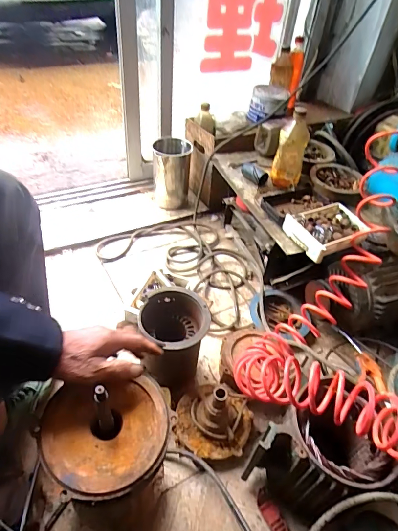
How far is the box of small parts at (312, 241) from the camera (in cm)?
85.9
